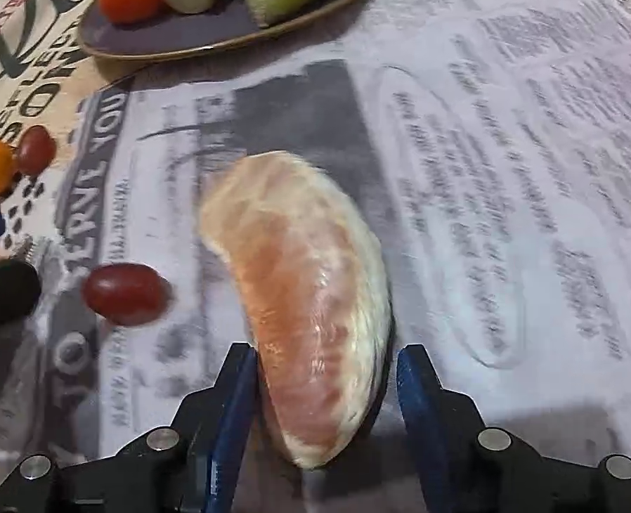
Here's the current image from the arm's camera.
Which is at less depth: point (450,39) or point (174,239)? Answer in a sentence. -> Comparing how far point (450,39) and point (174,239) are from the camera, the nearer is point (174,239).
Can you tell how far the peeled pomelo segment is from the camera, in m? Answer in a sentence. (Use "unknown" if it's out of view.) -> The distance from the camera to the peeled pomelo segment is 0.115 meters.
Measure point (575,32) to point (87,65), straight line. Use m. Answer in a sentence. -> The straight-line distance between point (575,32) and point (87,65) is 0.284 meters.
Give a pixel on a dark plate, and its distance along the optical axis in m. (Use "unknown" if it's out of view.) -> (168,33), 0.220 meters
